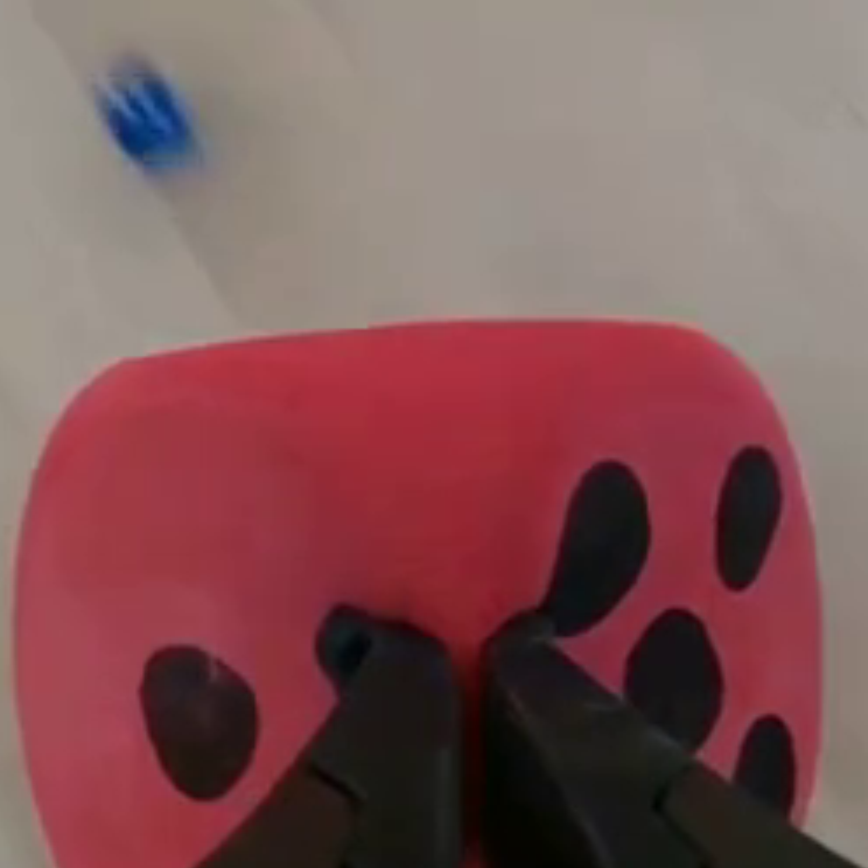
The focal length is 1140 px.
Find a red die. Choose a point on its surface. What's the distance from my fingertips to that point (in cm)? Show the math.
Where the fingertips would meet: at (470, 668), depth ≈ 10.9 cm
Red die: at (474, 470), depth ≈ 10.9 cm
Forward = object depth - fingertip depth = 10.9 - 10.9 = 0.0 cm
Right of the fingertips ≈ 0.0 cm
Down from the fingertips ≈ -1.9 cm
Total distance = √(forward² + right² + down²) = √(0.0² + 0.0² + (-1.9)²) = 1.9 cm
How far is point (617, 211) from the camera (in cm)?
21.6
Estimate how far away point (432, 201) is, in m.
0.223
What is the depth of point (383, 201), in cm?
22.5
